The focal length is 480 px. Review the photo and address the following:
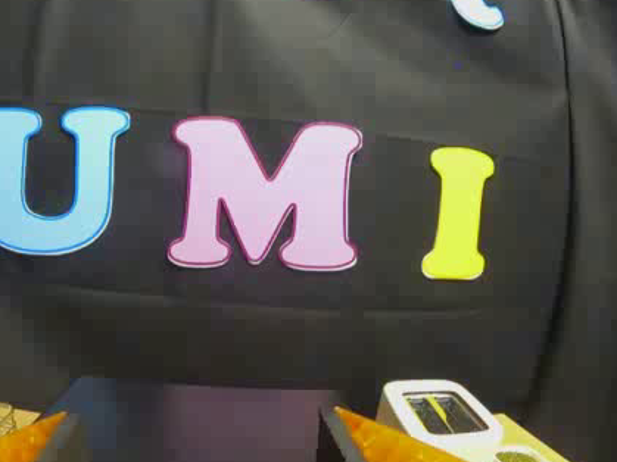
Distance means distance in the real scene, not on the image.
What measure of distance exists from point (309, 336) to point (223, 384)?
195mm

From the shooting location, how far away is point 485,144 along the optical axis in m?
1.021

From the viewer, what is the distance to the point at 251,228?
34.84 inches

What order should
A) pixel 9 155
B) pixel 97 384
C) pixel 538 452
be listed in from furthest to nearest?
pixel 9 155
pixel 538 452
pixel 97 384

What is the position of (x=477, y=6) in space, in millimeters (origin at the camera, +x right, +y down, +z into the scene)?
(452, -617, 1025)

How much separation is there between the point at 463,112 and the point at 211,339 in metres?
0.757

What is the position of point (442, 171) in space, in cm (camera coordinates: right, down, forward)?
(28.8, -14.0, 99.1)

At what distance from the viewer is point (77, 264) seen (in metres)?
0.793

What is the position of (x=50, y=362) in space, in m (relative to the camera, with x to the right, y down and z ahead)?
(-0.461, 0.287, 0.766)

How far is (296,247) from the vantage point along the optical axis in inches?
35.72

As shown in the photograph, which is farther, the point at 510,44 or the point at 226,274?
the point at 510,44

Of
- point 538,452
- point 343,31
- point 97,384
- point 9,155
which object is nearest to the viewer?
point 97,384

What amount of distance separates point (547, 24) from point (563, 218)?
0.581 meters

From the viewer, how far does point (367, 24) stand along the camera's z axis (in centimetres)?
95.9

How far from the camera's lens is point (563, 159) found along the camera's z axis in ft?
3.546

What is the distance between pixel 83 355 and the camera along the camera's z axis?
786mm

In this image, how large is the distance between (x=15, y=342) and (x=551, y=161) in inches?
49.43

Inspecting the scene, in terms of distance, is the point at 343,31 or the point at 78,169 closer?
the point at 78,169

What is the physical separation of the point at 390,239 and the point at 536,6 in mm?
856

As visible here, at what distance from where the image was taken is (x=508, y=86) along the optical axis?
41.02 inches

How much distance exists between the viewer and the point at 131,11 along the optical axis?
818mm

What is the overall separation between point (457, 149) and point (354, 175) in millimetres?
254
